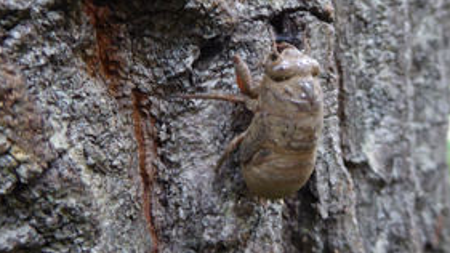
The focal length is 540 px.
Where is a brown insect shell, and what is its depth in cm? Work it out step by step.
Pixel: (284, 127)
Opposite edges: (269, 197), (298, 50)
Apparent size = √((298 − 269)² + (197 − 50)²) = 150 px
Actual size ≈ 2.9 cm
Depth = focal length × actual size / apparent size = 540 × 2.9 / 150 = 10.4 cm
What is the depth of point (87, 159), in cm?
9.5
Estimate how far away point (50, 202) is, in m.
0.09
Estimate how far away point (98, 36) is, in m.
0.10
